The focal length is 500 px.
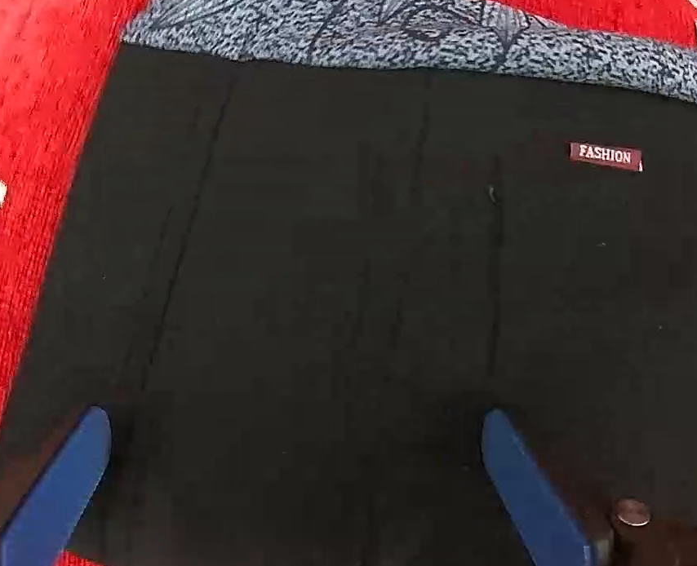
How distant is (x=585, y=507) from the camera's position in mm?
77

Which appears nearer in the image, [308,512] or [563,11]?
[308,512]

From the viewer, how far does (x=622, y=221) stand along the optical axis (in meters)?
0.14

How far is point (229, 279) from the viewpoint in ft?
0.44

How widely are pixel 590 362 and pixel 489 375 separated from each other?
0.097 ft

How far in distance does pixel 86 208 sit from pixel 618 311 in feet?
0.54

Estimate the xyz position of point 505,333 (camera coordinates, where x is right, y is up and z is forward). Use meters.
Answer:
(0.042, -0.014, 0.128)

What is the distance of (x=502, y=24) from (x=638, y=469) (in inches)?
5.86

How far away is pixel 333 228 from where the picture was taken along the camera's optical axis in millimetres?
138

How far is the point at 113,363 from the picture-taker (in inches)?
5.09

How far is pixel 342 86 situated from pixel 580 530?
138mm

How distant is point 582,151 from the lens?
0.466ft

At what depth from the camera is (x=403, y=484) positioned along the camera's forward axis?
0.383ft

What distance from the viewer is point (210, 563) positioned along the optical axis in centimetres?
11.4

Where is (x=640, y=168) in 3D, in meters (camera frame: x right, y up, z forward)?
(0.095, 0.035, 0.140)

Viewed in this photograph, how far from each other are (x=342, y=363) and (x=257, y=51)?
0.11 meters

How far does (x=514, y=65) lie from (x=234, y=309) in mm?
119

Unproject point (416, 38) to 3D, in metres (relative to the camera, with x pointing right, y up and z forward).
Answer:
(0.025, 0.082, 0.155)

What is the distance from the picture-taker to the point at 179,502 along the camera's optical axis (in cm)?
11.8

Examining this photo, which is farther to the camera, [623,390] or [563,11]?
[563,11]
